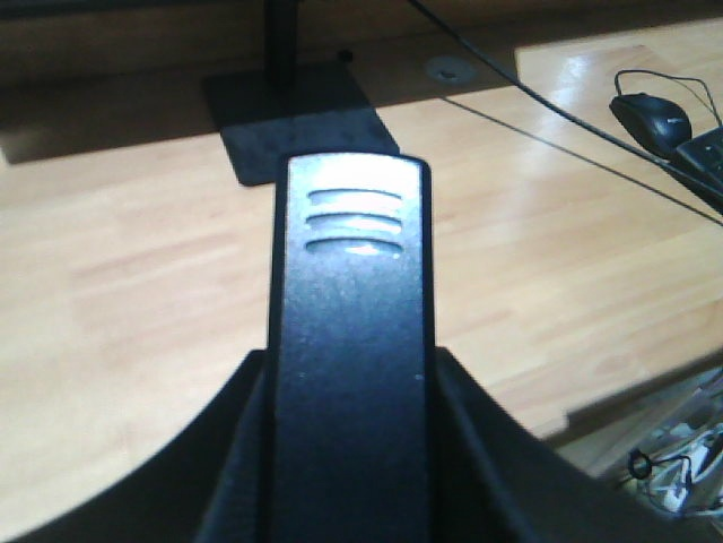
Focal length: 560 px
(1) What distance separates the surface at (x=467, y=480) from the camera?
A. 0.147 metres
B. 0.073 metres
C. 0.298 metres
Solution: B
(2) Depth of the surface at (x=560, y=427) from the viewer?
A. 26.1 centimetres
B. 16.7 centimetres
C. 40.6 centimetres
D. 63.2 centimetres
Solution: C
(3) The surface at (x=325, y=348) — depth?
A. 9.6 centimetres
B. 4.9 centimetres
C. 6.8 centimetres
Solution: A
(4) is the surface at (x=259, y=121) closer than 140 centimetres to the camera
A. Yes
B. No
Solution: A
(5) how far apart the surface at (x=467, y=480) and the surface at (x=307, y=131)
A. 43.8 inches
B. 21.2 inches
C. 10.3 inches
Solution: B
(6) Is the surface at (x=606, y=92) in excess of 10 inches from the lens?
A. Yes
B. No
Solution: A
